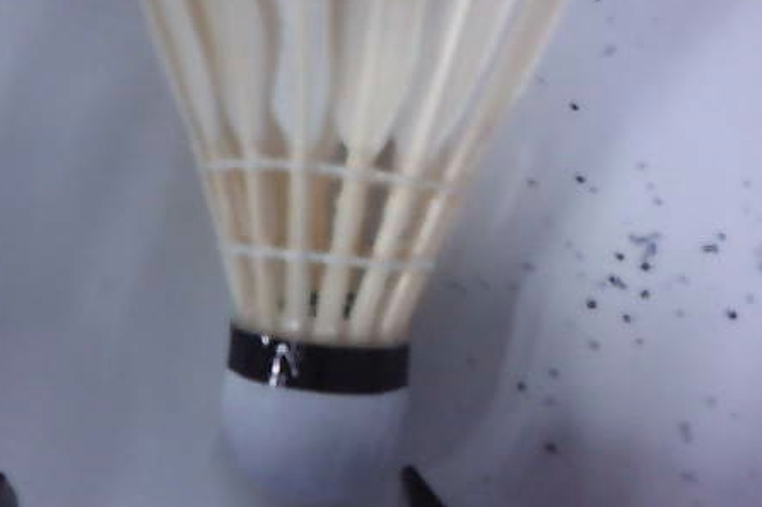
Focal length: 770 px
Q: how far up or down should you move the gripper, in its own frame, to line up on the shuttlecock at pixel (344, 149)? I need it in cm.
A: 3.3 cm up
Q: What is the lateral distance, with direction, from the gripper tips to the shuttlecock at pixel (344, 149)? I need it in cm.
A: 1.6 cm to the right
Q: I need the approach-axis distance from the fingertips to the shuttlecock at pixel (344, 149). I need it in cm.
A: around 2.4 cm
